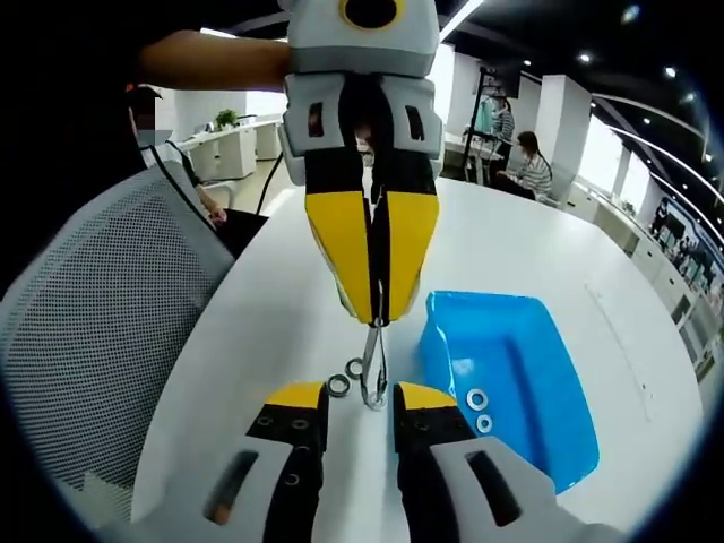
The distance between the lens and the spot at pixel [458, 352] is 196 millimetres.
From the camera's viewpoint, the farther of the spot at pixel [509, 275] and the spot at pixel [205, 424] is the spot at pixel [509, 275].
The z-distance from the camera to the spot at pixel [249, 307] is 220 millimetres.
From the viewpoint of this photo, the spot at pixel [494, 381] is 172 millimetres away.
From where the picture was taken, the spot at pixel [339, 326] is about 214 millimetres away.
